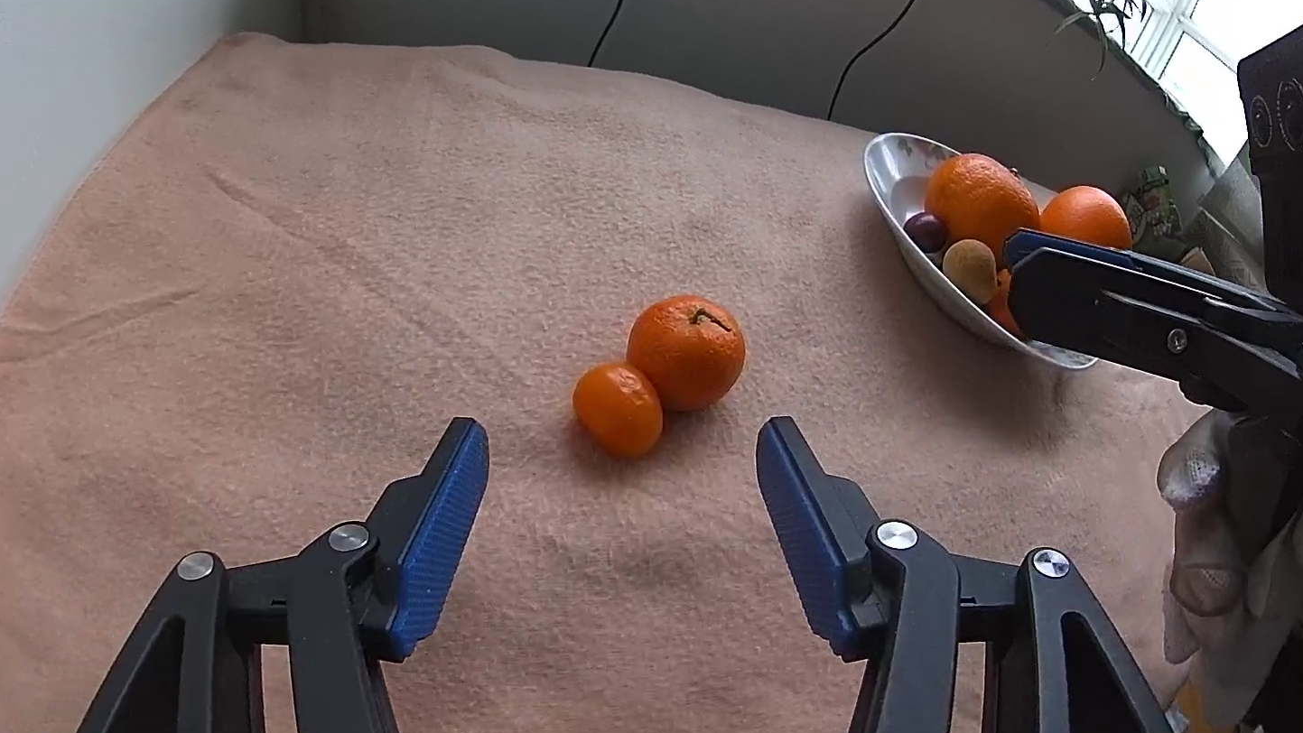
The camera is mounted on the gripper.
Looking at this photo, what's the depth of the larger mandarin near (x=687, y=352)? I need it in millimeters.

162 mm

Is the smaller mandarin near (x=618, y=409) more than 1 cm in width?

yes

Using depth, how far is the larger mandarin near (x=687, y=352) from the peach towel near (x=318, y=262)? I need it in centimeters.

13.1 cm

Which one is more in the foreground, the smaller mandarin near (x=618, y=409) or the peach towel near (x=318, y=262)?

the smaller mandarin

